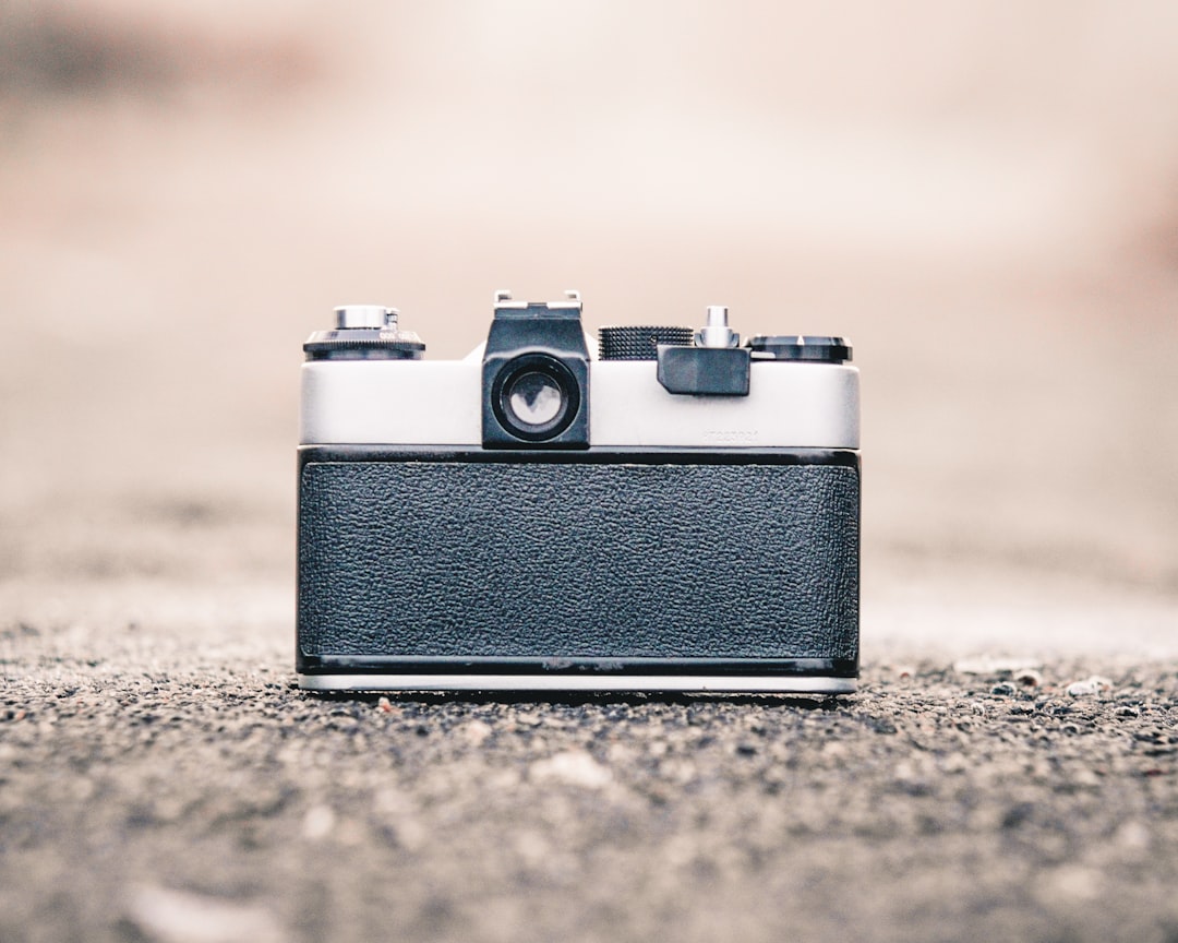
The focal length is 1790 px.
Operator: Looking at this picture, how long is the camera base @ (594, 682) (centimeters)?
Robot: 13.7
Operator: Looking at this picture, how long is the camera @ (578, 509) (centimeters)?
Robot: 13.7
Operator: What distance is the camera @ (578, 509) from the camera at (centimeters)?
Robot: 44.0
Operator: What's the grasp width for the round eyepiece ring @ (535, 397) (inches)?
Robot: 0.8
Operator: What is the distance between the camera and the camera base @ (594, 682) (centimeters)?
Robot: 44.1
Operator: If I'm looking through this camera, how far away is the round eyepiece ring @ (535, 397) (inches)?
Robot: 17.3
